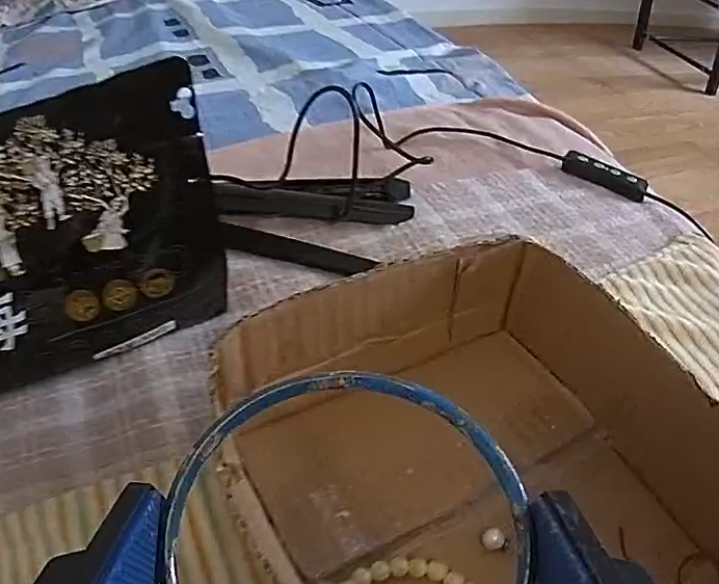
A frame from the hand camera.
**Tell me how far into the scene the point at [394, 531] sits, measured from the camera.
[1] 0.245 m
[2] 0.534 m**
1

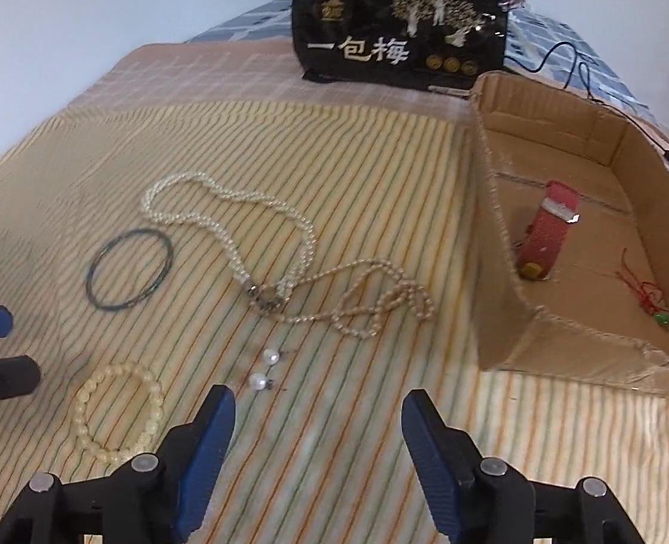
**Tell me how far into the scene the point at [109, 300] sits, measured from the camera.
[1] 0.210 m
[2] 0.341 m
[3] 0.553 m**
1

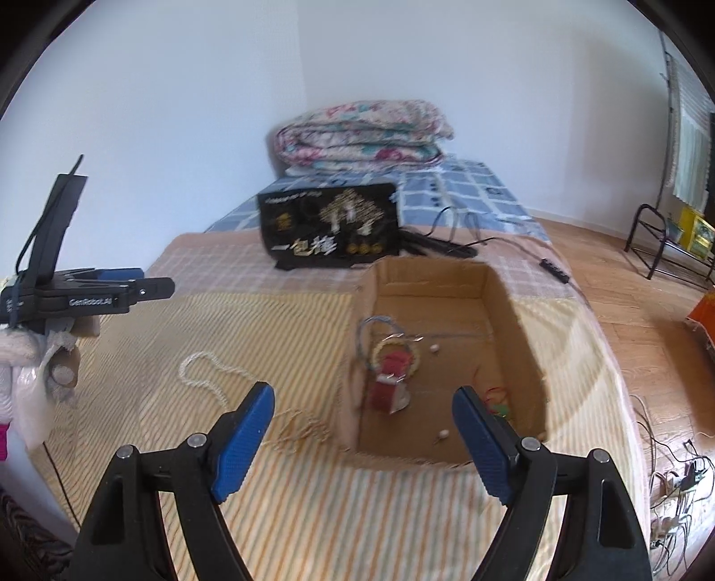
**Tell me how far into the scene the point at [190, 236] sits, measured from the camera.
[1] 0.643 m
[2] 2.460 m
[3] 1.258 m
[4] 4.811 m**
1

